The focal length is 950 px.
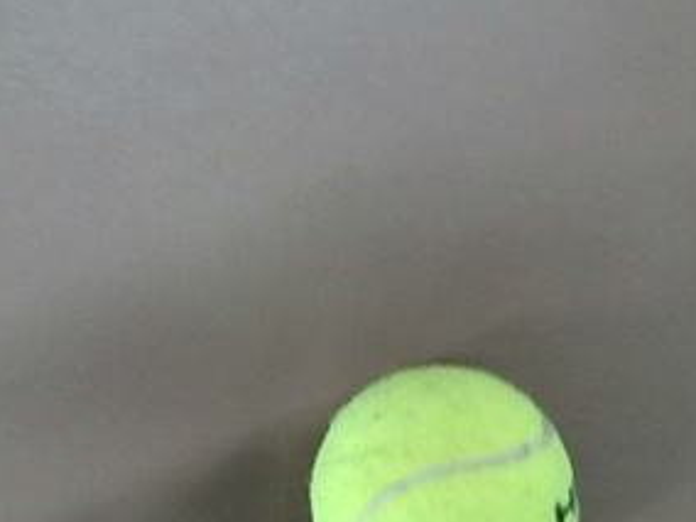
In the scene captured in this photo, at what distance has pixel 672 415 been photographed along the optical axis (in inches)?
10.98

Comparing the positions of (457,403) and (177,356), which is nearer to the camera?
(457,403)

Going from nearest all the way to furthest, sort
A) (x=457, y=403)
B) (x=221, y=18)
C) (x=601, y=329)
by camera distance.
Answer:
(x=457, y=403), (x=221, y=18), (x=601, y=329)

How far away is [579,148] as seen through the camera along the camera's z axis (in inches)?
10.47

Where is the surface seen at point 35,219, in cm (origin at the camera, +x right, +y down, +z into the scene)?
(-8.6, -1.1, 25.4)

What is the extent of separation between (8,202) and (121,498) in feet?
0.293

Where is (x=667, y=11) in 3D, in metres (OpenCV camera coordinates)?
(0.086, -0.068, 0.263)

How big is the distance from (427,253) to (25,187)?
0.112 meters

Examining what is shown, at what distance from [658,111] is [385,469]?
0.410ft

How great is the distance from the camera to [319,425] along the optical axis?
0.883 feet

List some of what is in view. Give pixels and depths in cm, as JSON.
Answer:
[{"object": "ball", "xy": [447, 501], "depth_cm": 21.9}]

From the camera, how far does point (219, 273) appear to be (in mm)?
261

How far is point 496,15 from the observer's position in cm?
25.9

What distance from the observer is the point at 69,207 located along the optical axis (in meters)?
0.254

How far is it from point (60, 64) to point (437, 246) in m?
0.114

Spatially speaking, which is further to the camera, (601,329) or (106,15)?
(601,329)

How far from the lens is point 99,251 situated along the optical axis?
0.256 meters

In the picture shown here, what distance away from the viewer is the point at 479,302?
26.9 cm
